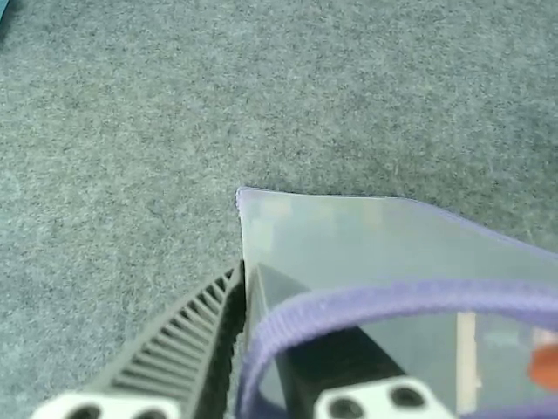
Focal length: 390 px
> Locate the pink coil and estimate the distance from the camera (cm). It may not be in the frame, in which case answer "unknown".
unknown
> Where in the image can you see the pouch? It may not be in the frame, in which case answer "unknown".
349,236
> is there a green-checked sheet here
No.
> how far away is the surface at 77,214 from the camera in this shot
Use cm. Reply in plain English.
From the viewpoint of this photo, the surface at 77,214 is 28.3 centimeters away.
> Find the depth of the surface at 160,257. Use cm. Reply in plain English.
The surface at 160,257 sits 27.7 centimeters from the camera.
